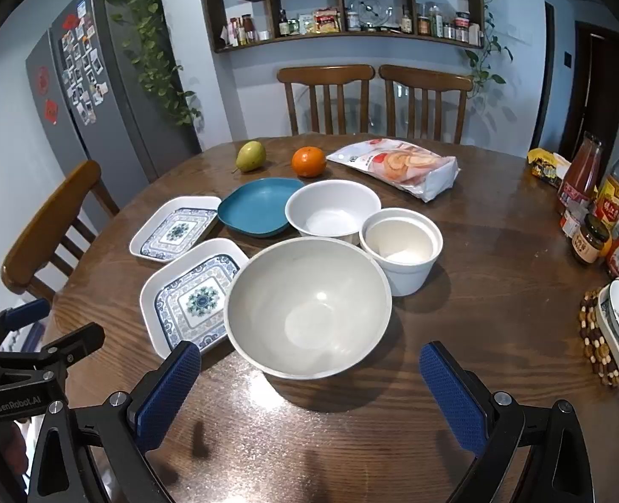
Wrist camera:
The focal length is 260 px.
How far is the small white bowl near 403,248 away from the large white bowl near 309,307 (inches)?
Answer: 5
What is the distance between the camera and the point at 341,98 (inches)?
Answer: 41
What distance is the medium white bowl near 333,210 from the camera at (inches)?
Answer: 14
What depth does the camera see the small white bowl near 403,248 at (inches)?
Answer: 11
Camera-to-point at 222,304 range (inches)?
Answer: 11
Depth to the blue dish near 258,206, please. Report lengths in inches.
Answer: 16
